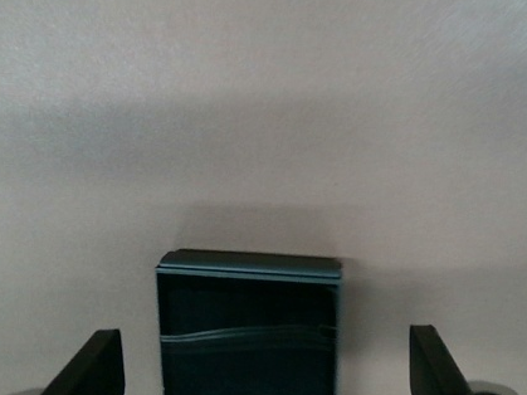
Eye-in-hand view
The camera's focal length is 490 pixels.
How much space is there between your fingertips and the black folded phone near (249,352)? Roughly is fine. Something like 3 cm.
